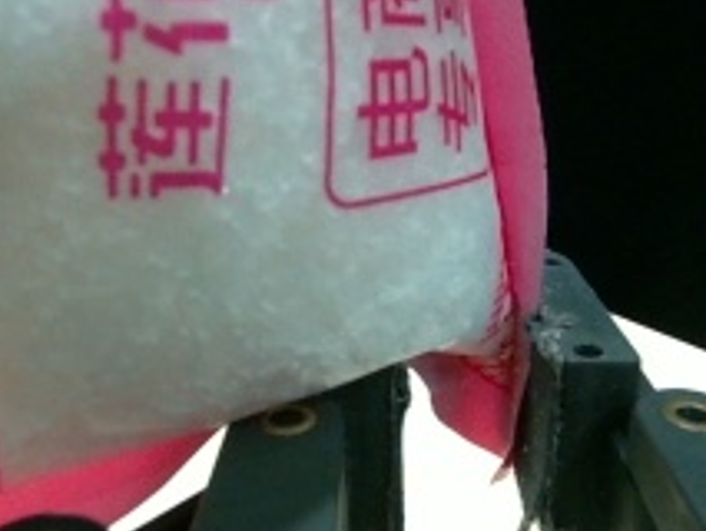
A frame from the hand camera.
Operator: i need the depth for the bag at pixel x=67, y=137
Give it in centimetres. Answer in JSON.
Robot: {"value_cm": 5.7}
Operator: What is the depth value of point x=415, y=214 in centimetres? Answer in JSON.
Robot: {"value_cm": 7.3}
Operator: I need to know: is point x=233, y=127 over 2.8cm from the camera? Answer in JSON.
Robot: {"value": true}
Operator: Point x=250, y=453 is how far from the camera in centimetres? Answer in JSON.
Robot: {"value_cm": 6.9}
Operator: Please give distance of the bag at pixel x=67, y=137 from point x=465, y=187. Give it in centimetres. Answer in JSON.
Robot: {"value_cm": 3.9}
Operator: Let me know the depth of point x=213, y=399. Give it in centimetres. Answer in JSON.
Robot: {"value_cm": 6.9}
